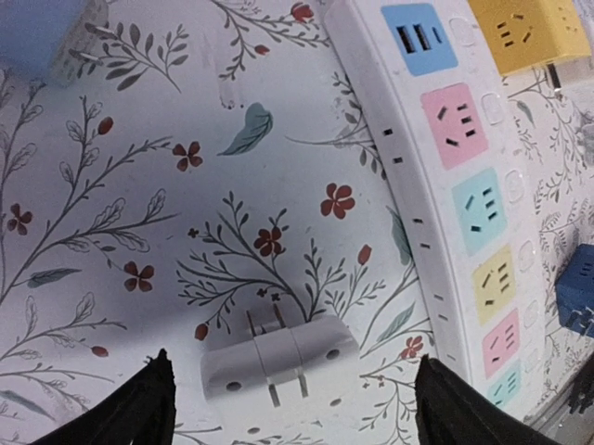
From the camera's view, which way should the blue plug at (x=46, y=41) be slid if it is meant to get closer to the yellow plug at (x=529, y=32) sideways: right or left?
right
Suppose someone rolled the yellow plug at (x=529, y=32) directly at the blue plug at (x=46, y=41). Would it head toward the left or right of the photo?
left
